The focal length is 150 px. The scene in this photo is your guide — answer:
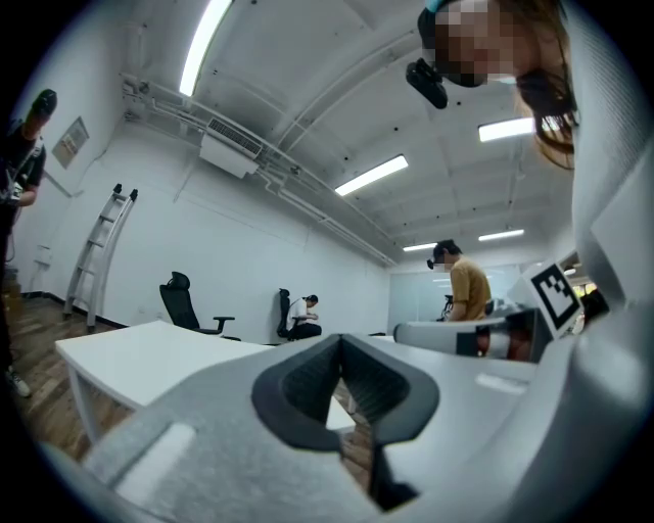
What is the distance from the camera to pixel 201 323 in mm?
1724

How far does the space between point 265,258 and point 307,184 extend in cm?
160.0

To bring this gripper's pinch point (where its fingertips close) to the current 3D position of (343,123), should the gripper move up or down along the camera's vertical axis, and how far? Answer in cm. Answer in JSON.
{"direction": "up", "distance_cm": 210.0}

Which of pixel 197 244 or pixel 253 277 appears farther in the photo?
pixel 253 277

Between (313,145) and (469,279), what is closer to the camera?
(469,279)

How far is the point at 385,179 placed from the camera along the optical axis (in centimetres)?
295.8

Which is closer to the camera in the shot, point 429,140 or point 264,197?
point 429,140

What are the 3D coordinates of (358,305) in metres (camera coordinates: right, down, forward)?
(0.673, 1.361, 4.255)

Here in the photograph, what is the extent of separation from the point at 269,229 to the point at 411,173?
2991mm

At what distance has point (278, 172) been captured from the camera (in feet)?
7.547

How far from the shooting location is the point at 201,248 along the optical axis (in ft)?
6.106

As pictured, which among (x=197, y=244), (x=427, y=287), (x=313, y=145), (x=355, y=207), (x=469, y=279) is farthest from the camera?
(x=427, y=287)

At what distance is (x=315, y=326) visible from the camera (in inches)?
94.05

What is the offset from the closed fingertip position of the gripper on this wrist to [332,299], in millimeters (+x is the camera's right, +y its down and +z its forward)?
(-55, 936, 3479)

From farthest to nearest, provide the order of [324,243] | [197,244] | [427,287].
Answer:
[427,287] → [324,243] → [197,244]

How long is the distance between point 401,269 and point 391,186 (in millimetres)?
3118

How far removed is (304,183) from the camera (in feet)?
8.859

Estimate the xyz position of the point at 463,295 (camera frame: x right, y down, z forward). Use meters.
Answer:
(0.812, 0.236, 0.791)

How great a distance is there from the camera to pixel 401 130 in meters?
1.846

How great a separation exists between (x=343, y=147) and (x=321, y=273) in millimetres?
2574

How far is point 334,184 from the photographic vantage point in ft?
10.461

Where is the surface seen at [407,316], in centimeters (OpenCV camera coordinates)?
(234.2, 187.0, 453.1)

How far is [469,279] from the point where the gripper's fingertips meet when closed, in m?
1.134

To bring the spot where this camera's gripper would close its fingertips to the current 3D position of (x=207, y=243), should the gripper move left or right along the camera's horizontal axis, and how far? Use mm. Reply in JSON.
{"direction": "left", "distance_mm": 1919}

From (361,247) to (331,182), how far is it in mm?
1956

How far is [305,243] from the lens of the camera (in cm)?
327.2

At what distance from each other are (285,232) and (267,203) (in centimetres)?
66.6
